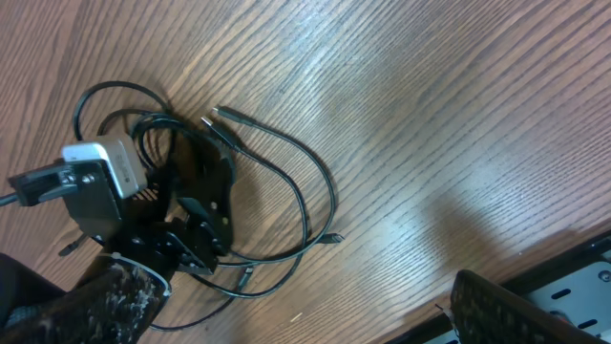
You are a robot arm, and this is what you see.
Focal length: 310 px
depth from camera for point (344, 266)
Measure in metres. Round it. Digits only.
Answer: 0.34
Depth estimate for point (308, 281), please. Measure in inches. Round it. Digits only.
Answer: 14
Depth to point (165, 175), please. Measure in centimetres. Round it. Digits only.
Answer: 30
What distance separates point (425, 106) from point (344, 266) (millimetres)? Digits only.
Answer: 184
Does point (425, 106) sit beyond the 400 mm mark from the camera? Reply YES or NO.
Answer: NO
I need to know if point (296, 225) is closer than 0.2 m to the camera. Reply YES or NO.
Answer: NO
